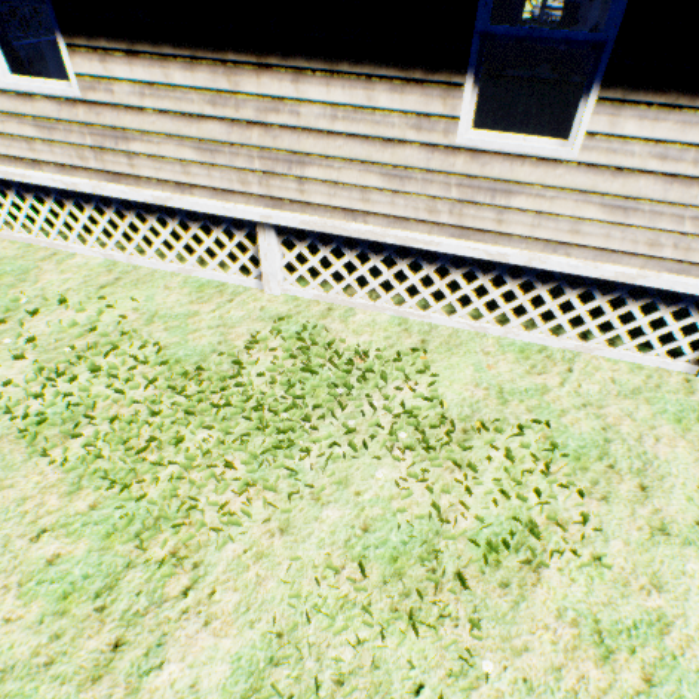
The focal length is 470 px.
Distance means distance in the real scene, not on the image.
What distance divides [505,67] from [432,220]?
394 inches

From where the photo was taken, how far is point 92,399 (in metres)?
4.53

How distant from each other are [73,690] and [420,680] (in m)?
2.05

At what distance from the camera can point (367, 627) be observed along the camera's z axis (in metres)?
2.94

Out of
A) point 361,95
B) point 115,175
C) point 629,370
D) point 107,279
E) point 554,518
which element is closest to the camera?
point 554,518

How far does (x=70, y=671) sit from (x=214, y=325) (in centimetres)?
358

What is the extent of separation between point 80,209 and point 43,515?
594cm

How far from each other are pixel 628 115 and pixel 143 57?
441cm

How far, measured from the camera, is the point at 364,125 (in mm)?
4610

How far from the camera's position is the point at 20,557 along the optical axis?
3.28 metres

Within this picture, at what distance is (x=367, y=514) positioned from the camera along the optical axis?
11.8 ft

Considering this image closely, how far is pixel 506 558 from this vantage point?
131 inches

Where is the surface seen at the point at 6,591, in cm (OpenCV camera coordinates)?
(-230, 163, 308)

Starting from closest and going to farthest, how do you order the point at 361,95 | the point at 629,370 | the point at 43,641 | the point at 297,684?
the point at 297,684 → the point at 43,641 → the point at 361,95 → the point at 629,370

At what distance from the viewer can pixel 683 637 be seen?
2.91m

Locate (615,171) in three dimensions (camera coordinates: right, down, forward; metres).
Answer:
(2.27, -1.50, 4.18)

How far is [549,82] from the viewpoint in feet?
39.5

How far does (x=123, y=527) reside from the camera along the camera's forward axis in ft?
11.3

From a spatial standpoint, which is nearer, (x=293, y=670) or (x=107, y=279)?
(x=293, y=670)

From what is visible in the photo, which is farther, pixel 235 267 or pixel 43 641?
pixel 235 267

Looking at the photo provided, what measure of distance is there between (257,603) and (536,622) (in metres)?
1.86

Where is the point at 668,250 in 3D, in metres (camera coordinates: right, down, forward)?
(2.91, -0.89, 4.39)

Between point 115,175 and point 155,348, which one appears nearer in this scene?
point 155,348
